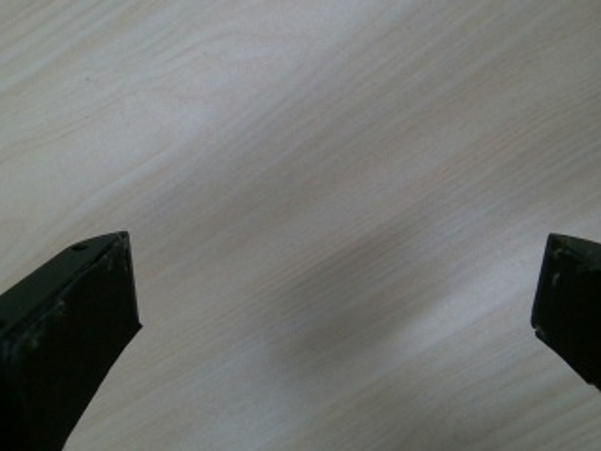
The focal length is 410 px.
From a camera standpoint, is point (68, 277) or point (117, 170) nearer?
point (68, 277)

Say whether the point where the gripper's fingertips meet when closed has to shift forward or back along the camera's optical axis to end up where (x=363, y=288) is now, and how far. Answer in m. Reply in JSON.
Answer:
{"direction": "forward", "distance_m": 0.048}

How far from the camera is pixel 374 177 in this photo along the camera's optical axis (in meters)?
0.162

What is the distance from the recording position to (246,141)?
0.545ft

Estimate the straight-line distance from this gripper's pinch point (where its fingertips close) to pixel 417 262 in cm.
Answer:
6.0

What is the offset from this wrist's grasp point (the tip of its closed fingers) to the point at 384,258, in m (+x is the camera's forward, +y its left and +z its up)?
(0.048, -0.024, -0.006)

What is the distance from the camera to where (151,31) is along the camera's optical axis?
0.171 metres

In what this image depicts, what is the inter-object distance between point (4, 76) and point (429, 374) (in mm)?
218

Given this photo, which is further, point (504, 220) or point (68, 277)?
point (504, 220)

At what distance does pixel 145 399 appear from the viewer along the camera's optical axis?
0.165 m

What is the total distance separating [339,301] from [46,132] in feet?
0.471

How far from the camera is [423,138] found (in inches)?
6.36

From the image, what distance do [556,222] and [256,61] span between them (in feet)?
0.443

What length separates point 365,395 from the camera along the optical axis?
0.522 feet

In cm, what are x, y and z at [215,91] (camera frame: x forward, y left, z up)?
(16.8, 3.5, 5.6)

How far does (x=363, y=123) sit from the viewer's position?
163mm

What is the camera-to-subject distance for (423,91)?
16.2cm

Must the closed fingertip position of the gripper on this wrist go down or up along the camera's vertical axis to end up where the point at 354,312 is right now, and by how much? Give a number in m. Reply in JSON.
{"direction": "down", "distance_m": 0.028}

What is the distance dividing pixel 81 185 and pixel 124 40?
6.4 centimetres

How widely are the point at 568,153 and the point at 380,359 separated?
108 millimetres

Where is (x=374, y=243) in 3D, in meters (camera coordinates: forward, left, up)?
(0.161, -0.029, -0.007)

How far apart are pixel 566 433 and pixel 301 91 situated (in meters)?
0.167

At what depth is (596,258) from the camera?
75 millimetres

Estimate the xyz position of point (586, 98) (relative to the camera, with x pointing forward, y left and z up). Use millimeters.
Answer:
(158, -111, 49)
